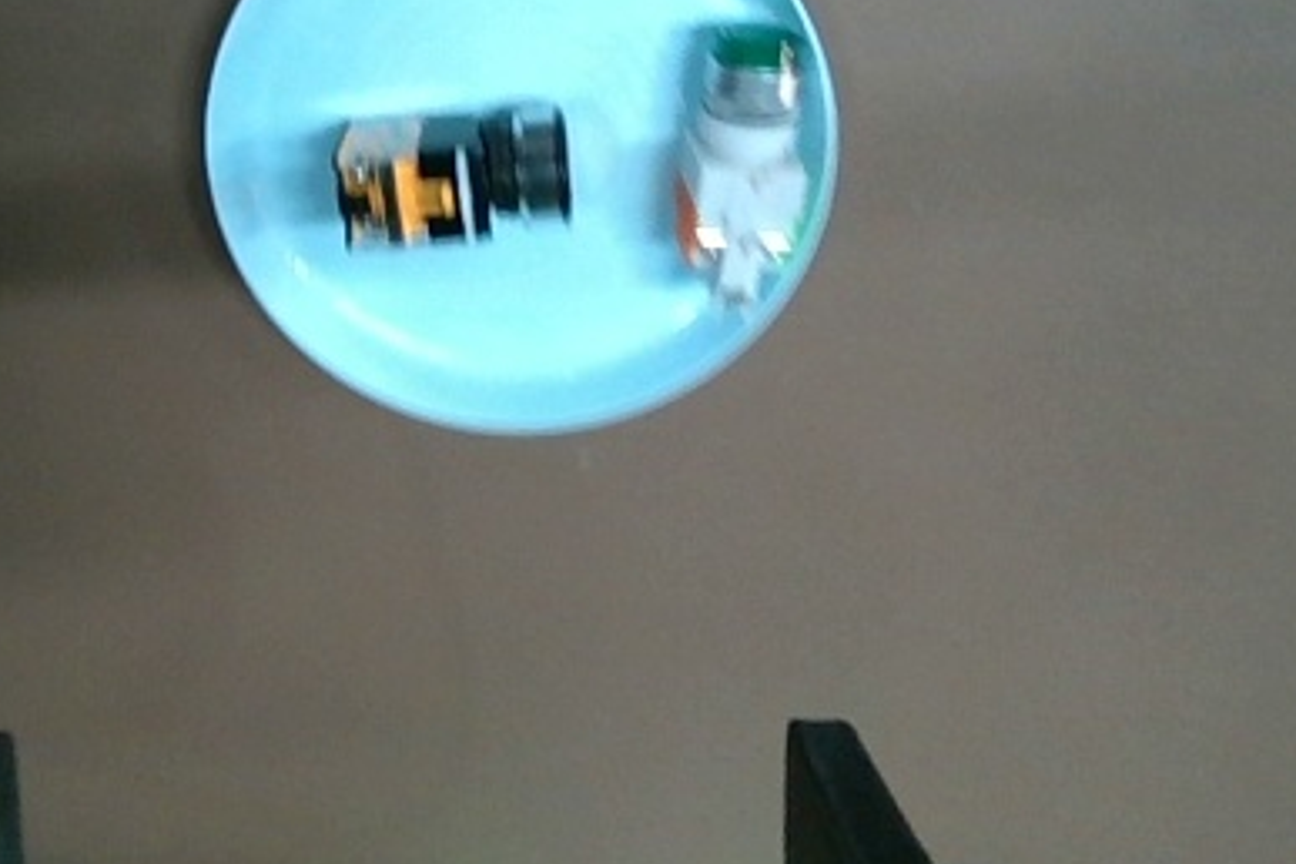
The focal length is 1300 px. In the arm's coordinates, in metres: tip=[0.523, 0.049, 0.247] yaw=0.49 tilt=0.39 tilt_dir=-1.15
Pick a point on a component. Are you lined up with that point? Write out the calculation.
Component: at (426, 179)
Where the gripper would land: (476, 84)
Error right in the image ≈ -0.013 m
Error up in the image ≈ -0.016 m
Image right, in the arm's axes = (cos(yaw), sin(yaw)) = (cos(0.49), sin(0.49)) = (0.882, 0.471)
Image up, in the arm's axes = (-sin(yaw), cos(yaw)) = (-0.471, 0.882)
Move = error right × image right + error up × image up = -0.013 × (0.882, 0.471) + (-0.016) × (-0.471, 0.882) = (-0.004, -0.020) m
Goal = tip + move = (0.523, 0.049) + (-0.004, -0.020) = (0.519, 0.029) m
Distance to move = √((-0.004)² + (-0.020)²) = 0.02040 m
Lined up (within 0.02 m)? 0.02040 ≥ 0.02, so no
